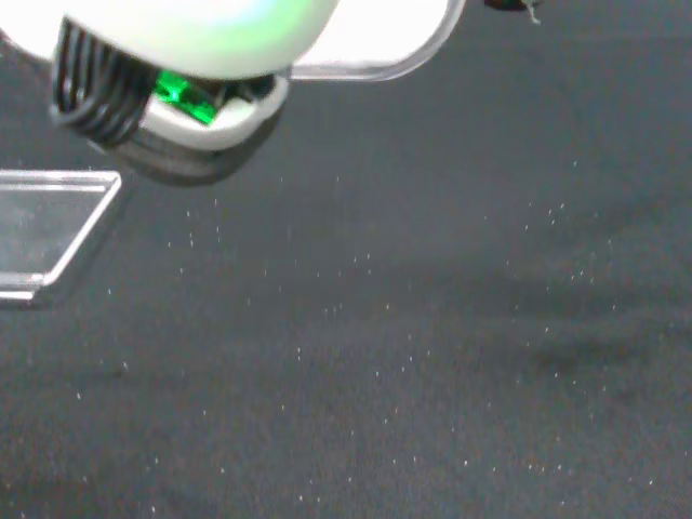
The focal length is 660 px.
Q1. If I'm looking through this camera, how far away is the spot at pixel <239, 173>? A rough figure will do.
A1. 375 mm

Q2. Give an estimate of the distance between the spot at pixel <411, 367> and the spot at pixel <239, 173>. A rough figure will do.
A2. 175 mm

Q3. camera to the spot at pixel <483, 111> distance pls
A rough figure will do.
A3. 429 mm

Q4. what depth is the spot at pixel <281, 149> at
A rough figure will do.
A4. 397 mm

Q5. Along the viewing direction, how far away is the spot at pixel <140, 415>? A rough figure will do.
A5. 237 mm

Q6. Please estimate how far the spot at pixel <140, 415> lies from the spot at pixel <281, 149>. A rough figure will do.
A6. 204 mm

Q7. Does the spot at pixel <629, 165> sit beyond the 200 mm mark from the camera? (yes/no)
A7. yes

